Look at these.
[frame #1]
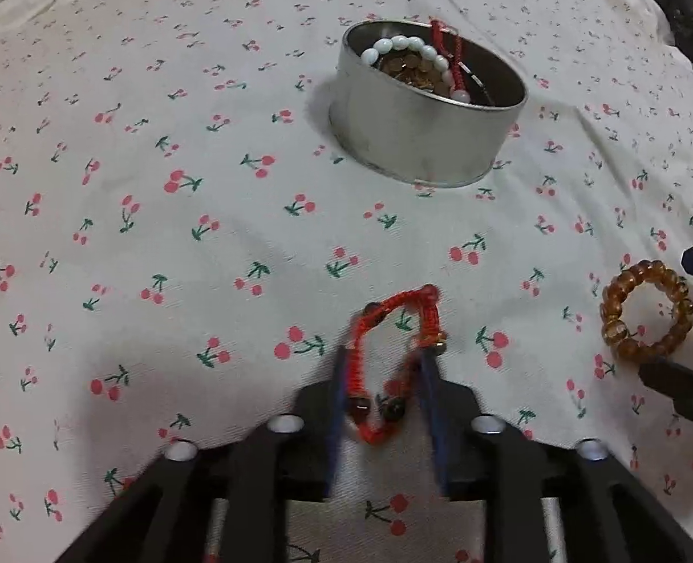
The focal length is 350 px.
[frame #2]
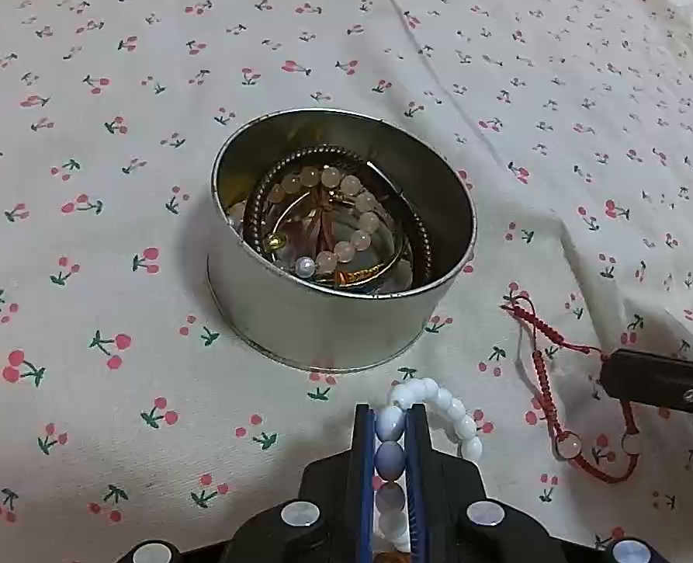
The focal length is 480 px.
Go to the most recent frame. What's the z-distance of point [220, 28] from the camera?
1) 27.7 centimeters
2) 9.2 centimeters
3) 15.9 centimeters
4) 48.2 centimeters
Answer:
1
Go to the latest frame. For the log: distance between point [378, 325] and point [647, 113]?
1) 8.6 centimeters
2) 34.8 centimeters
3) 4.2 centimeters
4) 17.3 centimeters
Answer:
2
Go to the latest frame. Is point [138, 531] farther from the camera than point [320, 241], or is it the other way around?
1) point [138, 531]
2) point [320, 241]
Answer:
2
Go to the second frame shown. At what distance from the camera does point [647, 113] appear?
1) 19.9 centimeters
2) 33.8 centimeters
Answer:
2
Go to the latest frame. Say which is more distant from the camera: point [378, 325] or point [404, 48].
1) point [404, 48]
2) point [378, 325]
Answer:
1
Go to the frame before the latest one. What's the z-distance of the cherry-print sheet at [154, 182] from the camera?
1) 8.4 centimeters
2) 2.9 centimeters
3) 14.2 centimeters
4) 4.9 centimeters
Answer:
3
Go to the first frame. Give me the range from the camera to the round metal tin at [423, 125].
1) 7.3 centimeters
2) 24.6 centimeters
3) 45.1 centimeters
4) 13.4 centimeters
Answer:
4
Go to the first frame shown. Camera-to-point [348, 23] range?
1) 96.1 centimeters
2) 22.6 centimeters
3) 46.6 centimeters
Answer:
2
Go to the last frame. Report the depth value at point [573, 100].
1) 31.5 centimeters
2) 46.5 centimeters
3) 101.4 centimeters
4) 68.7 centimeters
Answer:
1
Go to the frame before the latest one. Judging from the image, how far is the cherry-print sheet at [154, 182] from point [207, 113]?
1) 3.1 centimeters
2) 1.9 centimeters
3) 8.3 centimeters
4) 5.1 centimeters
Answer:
4
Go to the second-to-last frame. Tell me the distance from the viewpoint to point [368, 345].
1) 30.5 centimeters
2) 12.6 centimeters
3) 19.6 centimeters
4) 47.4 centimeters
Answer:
2
